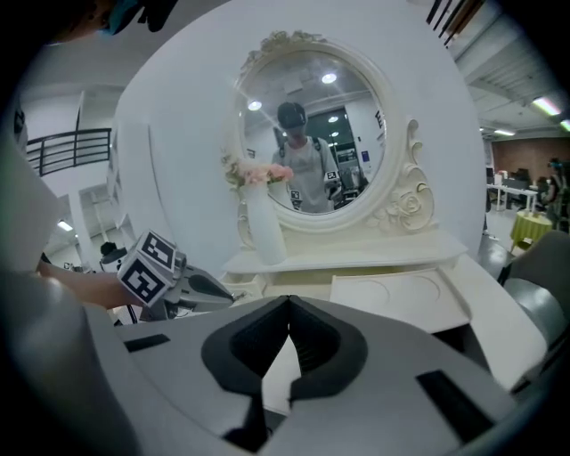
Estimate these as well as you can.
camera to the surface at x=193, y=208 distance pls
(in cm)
The camera is 63.7 centimeters from the surface at x=193, y=208.

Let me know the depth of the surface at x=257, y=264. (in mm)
Approximately 413 millimeters.

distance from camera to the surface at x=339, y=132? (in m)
The depth is 0.361 meters.

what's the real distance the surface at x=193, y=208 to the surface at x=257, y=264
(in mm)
~522 millimeters

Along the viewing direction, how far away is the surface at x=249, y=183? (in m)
Maybe 0.333 meters.

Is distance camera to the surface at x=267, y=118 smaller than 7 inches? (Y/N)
N

